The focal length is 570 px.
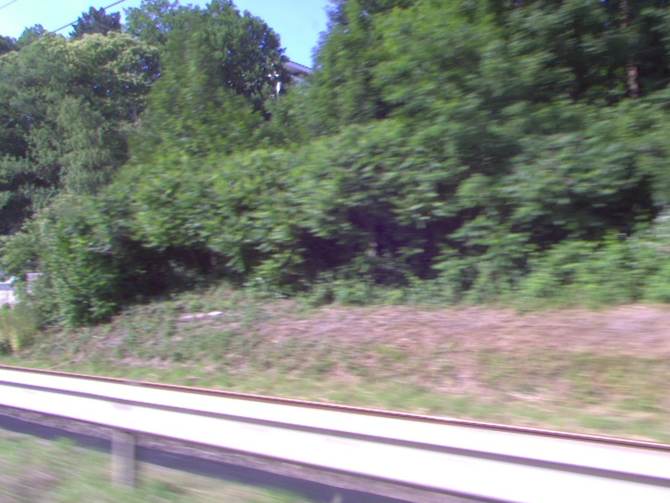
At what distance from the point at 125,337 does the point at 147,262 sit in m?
4.56

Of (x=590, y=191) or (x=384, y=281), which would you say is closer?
(x=590, y=191)

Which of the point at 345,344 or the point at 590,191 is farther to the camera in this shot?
the point at 345,344

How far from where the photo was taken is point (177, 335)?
18.6 metres

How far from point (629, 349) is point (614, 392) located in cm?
117

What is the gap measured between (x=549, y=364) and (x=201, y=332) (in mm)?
10612

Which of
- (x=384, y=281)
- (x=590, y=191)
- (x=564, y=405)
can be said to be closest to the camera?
(x=564, y=405)

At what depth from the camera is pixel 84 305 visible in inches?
862

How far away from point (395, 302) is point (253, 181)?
221 inches

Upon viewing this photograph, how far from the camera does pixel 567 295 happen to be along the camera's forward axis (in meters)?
12.8

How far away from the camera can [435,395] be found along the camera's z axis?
11.2 m

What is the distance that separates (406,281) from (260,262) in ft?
16.7

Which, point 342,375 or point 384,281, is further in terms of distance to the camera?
point 384,281

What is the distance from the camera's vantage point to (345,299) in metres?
16.9

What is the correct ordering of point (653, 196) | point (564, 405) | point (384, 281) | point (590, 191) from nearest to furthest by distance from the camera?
point (564, 405) < point (590, 191) < point (653, 196) < point (384, 281)

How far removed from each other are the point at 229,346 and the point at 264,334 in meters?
1.04

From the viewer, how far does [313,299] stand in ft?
57.6

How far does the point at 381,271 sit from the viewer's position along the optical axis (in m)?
17.0

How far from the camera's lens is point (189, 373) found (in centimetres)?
1598

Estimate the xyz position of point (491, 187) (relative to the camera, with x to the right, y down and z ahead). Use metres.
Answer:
(3.97, -1.58, 14.30)

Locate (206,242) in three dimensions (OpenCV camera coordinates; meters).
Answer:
(-4.12, -0.25, 19.63)

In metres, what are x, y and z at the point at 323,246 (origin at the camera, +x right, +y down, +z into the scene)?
(-0.33, -0.13, 19.84)

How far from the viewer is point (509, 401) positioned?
1047cm
